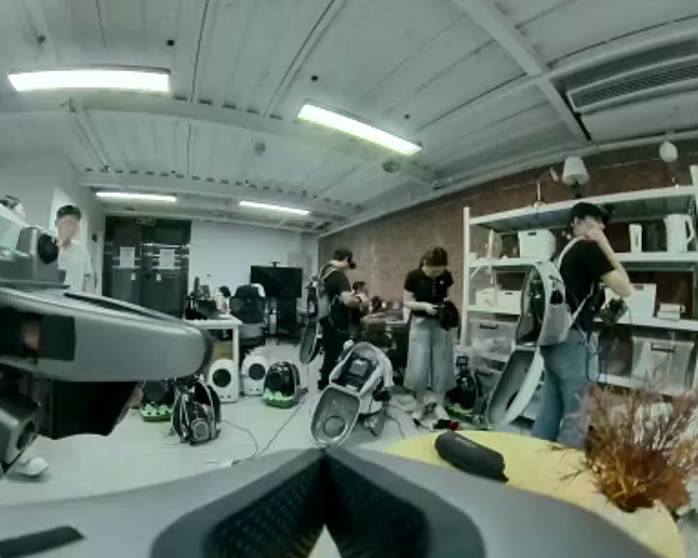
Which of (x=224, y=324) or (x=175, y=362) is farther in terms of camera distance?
(x=224, y=324)

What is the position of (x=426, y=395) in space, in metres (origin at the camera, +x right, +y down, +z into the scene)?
(0.690, 1.002, 2.238)

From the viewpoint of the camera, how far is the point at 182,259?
5045 millimetres

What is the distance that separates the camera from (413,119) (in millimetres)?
2597

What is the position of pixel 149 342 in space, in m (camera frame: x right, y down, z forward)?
(-0.086, 0.026, 0.099)

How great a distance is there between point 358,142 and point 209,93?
1.661m

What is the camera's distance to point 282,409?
2.204 meters

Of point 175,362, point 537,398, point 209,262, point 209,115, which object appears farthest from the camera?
point 209,262

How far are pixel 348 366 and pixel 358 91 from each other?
2351 mm

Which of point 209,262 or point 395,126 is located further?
point 209,262

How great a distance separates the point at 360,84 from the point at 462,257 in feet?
7.307

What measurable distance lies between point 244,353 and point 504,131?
153.67 inches

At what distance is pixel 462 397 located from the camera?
7.429ft

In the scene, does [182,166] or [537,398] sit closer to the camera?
[537,398]

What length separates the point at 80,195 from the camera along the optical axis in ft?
10.357

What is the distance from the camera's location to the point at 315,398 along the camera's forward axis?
250.4 cm

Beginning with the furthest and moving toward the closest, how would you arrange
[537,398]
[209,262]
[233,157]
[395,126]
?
1. [209,262]
2. [233,157]
3. [395,126]
4. [537,398]

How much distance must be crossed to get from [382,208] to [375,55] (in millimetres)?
2918

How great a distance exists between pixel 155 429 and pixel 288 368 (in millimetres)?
1253

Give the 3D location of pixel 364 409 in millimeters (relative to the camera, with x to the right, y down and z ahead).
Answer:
(127, 973, 1909)

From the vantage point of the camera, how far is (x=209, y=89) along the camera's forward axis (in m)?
2.047

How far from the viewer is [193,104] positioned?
2.152 meters

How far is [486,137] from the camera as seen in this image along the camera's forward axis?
2.741m
